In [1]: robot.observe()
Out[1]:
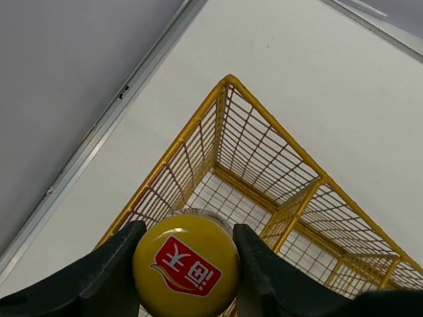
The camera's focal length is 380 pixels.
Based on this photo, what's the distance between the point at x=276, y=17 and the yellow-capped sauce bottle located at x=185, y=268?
41.3 centimetres
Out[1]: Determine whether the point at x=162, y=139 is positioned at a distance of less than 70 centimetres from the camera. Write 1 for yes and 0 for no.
1
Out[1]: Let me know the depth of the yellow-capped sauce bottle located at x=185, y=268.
10.3 centimetres
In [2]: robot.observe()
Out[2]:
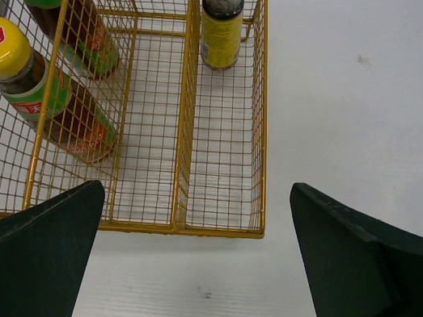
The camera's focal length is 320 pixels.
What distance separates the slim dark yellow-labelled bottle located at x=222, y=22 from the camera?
27.0 centimetres
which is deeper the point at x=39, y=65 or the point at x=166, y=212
the point at x=166, y=212
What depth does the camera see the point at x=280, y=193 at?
37.5 centimetres
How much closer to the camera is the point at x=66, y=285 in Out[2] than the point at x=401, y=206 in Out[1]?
29.2 centimetres
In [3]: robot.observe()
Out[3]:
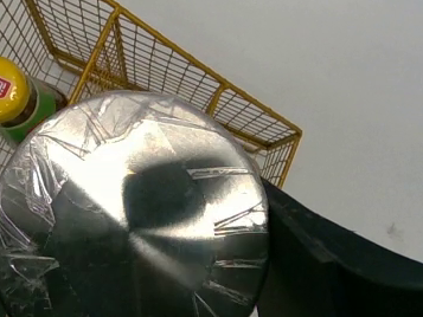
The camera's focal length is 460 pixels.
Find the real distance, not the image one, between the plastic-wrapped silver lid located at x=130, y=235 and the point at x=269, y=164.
35.6 centimetres
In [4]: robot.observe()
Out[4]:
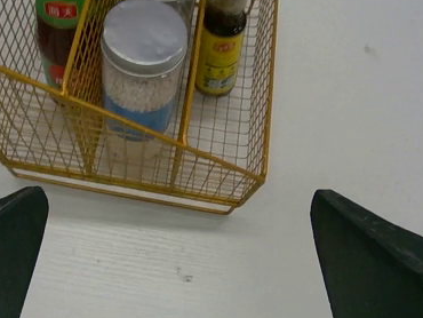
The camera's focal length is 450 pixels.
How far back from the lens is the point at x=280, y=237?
45.1 centimetres
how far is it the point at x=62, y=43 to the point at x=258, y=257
26.7 centimetres
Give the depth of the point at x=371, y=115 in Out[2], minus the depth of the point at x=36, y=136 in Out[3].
29.2 centimetres
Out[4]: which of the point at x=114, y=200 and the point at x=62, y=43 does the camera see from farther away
the point at x=114, y=200
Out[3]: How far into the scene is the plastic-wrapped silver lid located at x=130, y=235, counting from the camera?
10.8 centimetres
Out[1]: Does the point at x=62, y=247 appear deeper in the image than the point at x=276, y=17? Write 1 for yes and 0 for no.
0
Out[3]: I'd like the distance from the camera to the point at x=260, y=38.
48.6 centimetres
